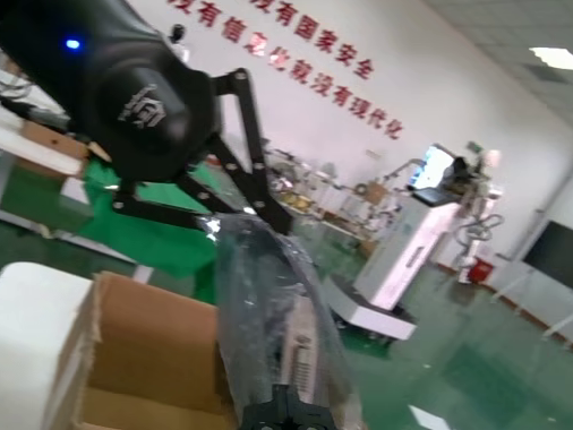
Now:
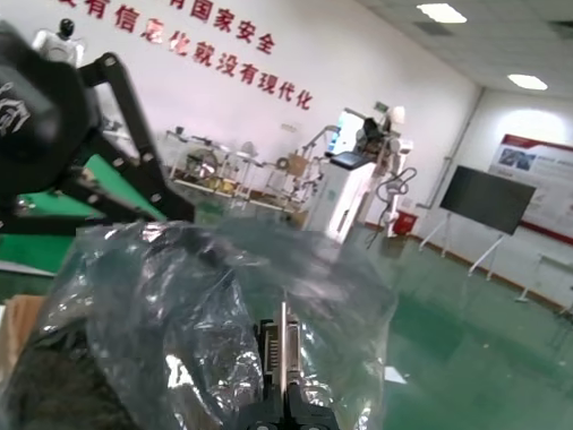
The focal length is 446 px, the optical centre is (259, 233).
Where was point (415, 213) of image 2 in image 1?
[492, 262]
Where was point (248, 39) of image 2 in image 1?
[347, 62]
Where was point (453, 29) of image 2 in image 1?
[568, 77]
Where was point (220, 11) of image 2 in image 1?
[323, 32]
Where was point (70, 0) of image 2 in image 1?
[185, 7]
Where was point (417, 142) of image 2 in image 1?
[508, 189]
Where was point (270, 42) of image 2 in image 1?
[368, 68]
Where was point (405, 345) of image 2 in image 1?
[460, 399]
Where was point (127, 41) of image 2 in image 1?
[230, 50]
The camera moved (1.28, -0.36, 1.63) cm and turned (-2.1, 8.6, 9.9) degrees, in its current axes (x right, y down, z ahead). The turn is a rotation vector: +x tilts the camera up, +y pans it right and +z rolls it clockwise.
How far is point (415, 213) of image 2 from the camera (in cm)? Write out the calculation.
Same point in image 1: (492, 262)
Lens distortion: small
With the camera's turn undone = (492, 262) rotated by (2.1, -8.6, -9.9) degrees = (413, 212)
Parallax in x = 413 − 415 = -2 px, too small to triangulate
Depth by eye ≈ 741.7 cm
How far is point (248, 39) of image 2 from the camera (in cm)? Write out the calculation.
Same point in image 1: (347, 62)
Lens distortion: small
With the camera's turn undone = (347, 62) rotated by (2.1, -8.6, -9.9) degrees = (248, 39)
Parallax in x = 248 − 248 = 0 px, too small to triangulate
Depth by eye ≈ 552.8 cm
